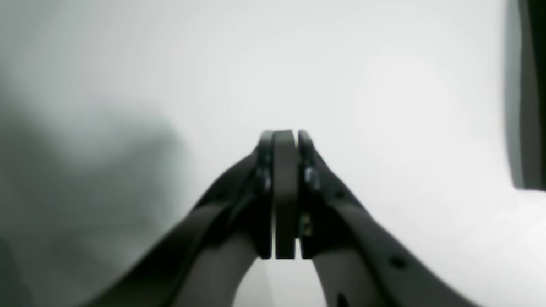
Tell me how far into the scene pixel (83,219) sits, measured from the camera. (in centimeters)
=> Close to 23.3 centimeters.
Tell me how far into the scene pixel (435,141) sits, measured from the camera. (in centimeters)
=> Close to 19.8 centimeters.
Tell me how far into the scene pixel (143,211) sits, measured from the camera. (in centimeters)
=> Close to 23.2 centimeters.
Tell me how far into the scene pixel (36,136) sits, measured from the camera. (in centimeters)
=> Close to 24.2 centimeters.
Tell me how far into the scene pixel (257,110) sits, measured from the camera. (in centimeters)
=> Close to 22.9 centimeters.
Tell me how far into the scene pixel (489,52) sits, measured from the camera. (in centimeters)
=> Close to 19.3 centimeters.
